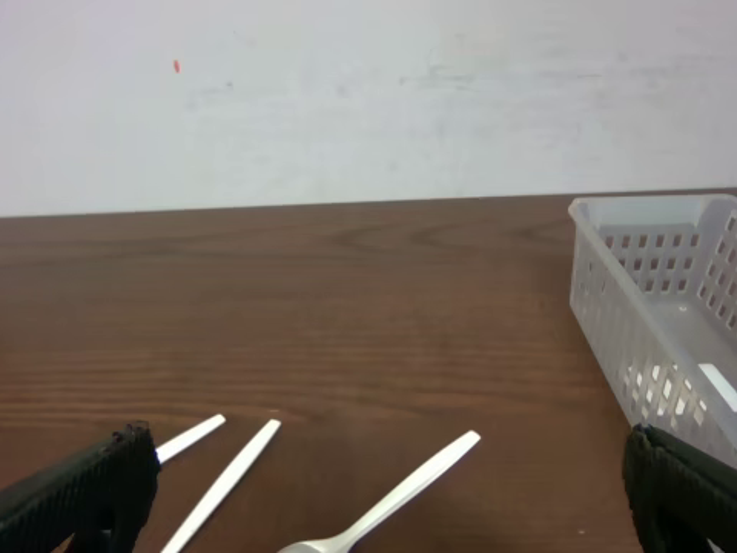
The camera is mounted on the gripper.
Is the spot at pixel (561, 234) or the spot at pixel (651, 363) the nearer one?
the spot at pixel (651, 363)

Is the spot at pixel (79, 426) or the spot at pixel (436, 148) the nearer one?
the spot at pixel (79, 426)

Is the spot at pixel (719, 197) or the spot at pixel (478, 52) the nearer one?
the spot at pixel (719, 197)

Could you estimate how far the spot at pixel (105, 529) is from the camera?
8.5cm

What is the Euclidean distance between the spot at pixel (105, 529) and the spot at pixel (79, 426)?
28.7cm

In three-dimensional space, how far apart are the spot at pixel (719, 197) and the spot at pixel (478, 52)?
28.0cm

